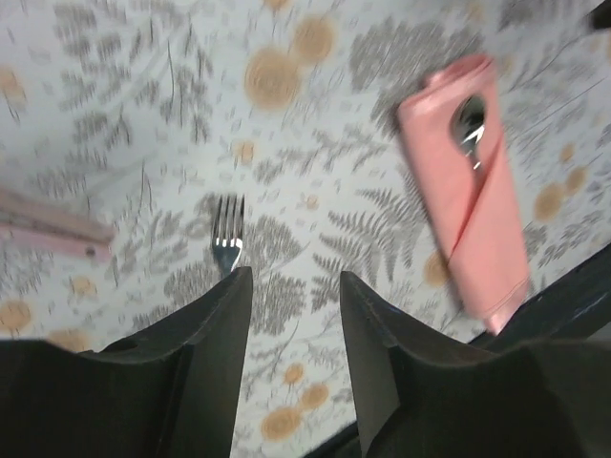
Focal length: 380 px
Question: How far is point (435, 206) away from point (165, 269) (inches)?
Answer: 9.1 inches

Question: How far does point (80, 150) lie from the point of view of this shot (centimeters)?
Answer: 23.0 centimeters

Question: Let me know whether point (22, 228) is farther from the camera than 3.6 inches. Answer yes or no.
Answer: yes

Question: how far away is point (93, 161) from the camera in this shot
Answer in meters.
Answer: 0.235 meters

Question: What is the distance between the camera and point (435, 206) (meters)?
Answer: 0.328 meters

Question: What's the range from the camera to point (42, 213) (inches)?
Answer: 9.0 inches

